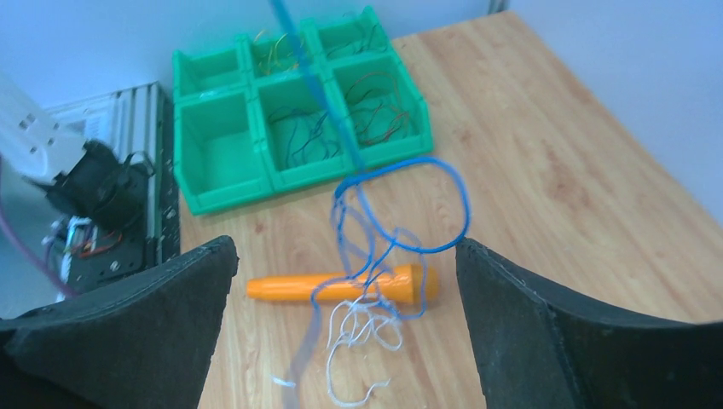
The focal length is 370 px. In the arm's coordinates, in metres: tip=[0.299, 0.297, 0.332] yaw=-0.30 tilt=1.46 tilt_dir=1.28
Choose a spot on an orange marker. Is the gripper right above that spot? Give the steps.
Orange marker: at (400, 285)
Where the gripper would land: (368, 374)
Error right in the picture ≈ 0.040 m
Error up in the picture ≈ 0.089 m
Picture right, in the arm's axes = (cos(yaw), sin(yaw)) = (cos(-0.30), sin(-0.30)) = (0.955, -0.296)
Picture up, in the arm's axes = (-sin(yaw), cos(yaw)) = (0.296, 0.955)
Move = error right × picture right + error up × picture up = 0.040 × (0.955, -0.296) + 0.089 × (0.296, 0.955) = (0.065, 0.073) m
Target = tip + move = (0.299, 0.297) + (0.065, 0.073) = (0.364, 0.370) m
Distance to move = √(0.065² + 0.073²) = 0.098 m
Lined up (within 0.02 m)? 0.098 ≥ 0.02, so no
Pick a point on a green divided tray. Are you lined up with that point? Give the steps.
Green divided tray: at (259, 145)
Where the gripper would land: (368, 374)
Error right in the picture ≈ -0.145 m
Error up in the picture ≈ 0.280 m
Picture right, in the arm's axes = (cos(yaw), sin(yaw)) = (cos(-0.30), sin(-0.30)) = (0.955, -0.296)
Picture up, in the arm's axes = (-sin(yaw), cos(yaw)) = (0.296, 0.955)
Move = error right × picture right + error up × picture up = -0.145 × (0.955, -0.296) + 0.280 × (0.296, 0.955) = (-0.056, 0.310) m
Target = tip + move = (0.299, 0.297) + (-0.056, 0.310) = (0.243, 0.607) m
Distance to move = √((-0.056)² + 0.310²) = 0.315 m
Lined up (within 0.02 m)? 0.315 ≥ 0.02, so no
